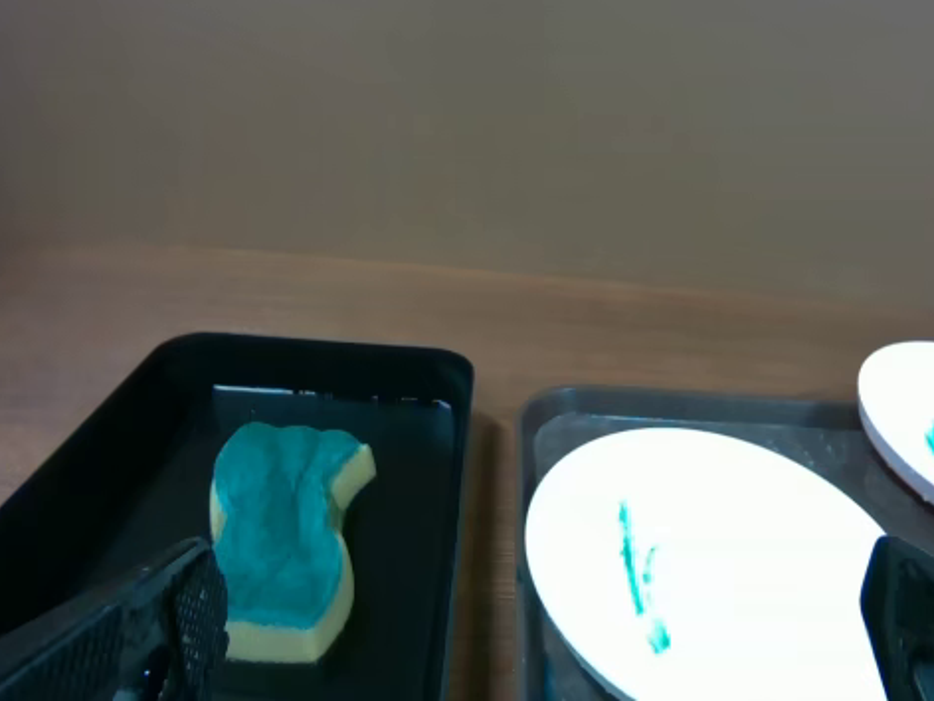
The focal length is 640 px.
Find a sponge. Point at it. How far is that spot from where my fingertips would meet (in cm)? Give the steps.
Where the fingertips would meet: at (538, 574), depth ≈ 9.5 cm
Sponge: at (295, 470), depth ≈ 30.8 cm
Forward = object depth − fingertip depth = 30.8 − 9.5 = 21.3 cm
Right of the fingertips ≈ -11.9 cm
Down from the fingertips ≈ 2.6 cm
Distance = √(forward² + right² + down²) = √(21.3² + (-11.9)² + 2.6²) = 24.5 cm
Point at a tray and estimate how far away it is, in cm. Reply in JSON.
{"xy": [111, 501], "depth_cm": 31.8}
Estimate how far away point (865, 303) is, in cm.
64.7
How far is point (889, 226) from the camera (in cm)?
61.2
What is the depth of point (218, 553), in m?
0.26
